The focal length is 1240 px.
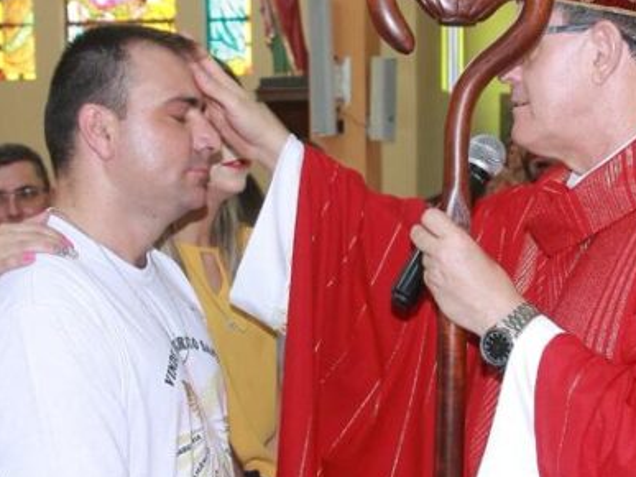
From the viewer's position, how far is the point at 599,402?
143cm

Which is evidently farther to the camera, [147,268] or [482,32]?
[482,32]

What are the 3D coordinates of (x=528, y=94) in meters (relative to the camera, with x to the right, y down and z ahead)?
(0.30, -0.20, 1.73)

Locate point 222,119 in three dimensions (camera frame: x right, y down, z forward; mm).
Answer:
(-141, -177, 1867)

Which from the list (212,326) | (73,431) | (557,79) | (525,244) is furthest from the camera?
(212,326)

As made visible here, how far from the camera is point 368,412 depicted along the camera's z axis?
198cm

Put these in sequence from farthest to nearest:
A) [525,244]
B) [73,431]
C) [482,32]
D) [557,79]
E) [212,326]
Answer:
[482,32], [212,326], [525,244], [557,79], [73,431]

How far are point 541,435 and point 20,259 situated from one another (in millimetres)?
683

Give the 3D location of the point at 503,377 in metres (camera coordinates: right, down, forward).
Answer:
(0.23, 0.17, 1.53)

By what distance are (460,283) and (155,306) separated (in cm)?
42

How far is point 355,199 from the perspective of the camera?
6.52 ft

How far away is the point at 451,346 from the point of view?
1.63 metres

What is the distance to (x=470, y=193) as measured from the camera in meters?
1.67

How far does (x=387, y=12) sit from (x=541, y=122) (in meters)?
0.30

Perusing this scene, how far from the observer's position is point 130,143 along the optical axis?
167 cm

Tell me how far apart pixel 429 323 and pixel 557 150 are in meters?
0.41

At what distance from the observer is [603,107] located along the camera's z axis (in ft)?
5.60

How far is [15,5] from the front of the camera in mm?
12164

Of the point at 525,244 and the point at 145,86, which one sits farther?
the point at 525,244

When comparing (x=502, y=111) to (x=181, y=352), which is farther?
(x=502, y=111)

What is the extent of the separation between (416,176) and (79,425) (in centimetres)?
927

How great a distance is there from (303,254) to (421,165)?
8.92 m

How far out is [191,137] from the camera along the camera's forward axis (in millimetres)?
1718
